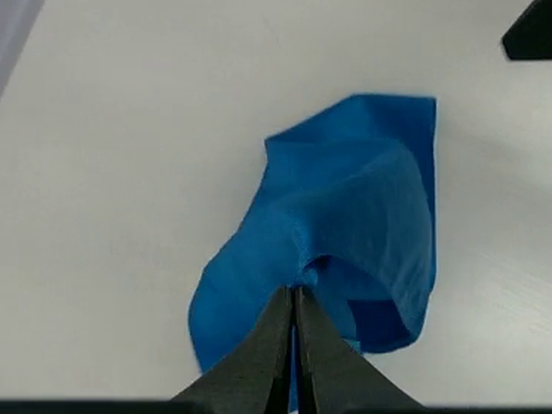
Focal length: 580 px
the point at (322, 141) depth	20 in
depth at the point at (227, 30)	22 in
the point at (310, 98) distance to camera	21 in
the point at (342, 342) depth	4 in
